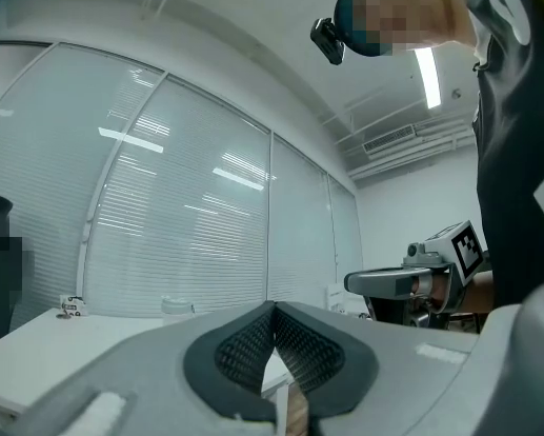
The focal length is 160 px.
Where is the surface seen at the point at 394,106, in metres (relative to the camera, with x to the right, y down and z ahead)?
(1.945, -1.810, 1.906)

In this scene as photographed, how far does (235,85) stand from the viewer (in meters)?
1.347

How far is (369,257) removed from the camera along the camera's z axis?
249.2 cm

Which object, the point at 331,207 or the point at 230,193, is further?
the point at 331,207

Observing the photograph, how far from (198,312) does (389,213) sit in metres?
3.111

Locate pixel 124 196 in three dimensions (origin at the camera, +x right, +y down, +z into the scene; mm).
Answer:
(-752, -121, 639)

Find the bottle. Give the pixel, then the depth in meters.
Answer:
(176,306), 0.362 meters

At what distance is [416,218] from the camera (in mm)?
2130

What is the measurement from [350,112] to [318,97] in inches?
23.08

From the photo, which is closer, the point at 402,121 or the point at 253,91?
the point at 253,91

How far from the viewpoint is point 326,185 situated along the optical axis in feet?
6.968

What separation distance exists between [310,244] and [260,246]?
0.638m

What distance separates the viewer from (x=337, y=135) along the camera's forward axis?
107.64 inches

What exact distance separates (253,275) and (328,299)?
39.81 inches

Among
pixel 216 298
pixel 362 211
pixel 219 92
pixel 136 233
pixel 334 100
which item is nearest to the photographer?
pixel 136 233

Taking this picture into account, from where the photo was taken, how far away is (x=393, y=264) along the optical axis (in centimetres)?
219.4

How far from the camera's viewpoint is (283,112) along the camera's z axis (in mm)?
1810

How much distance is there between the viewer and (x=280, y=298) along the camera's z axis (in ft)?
3.786
